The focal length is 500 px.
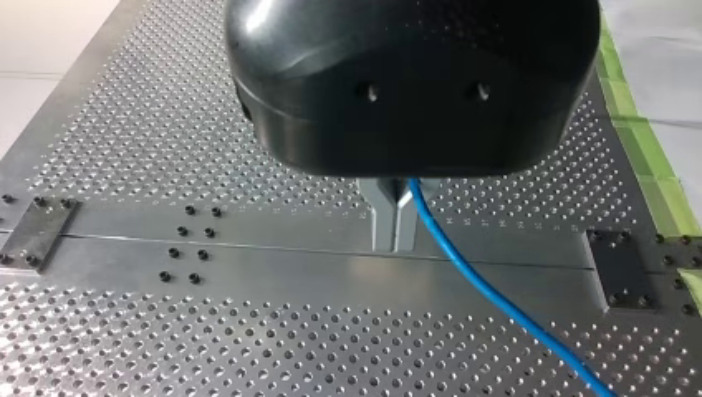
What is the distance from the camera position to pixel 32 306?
492 millimetres

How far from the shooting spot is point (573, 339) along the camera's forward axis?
48.1 cm

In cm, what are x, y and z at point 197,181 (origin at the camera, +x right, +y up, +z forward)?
(-19.2, 4.0, 60.8)

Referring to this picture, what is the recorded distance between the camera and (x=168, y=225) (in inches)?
22.07

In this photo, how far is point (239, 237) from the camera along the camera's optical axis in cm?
55.2

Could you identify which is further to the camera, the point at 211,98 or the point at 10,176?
the point at 211,98

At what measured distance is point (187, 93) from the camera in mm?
718

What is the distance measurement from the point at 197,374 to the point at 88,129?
1.288ft

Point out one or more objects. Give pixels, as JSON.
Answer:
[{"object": "cable", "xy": [497, 298]}]

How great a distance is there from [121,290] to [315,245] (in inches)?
7.85

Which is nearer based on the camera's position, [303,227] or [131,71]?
[303,227]

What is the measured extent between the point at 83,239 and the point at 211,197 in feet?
0.459

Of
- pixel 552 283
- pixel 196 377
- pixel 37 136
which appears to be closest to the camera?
pixel 196 377

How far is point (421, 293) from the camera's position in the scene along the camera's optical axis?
0.511m

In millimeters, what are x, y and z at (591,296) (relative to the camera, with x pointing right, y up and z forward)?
(238, -84, 512)

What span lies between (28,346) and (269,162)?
31.5cm

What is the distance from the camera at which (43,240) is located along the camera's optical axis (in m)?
0.540

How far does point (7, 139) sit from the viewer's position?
0.672m
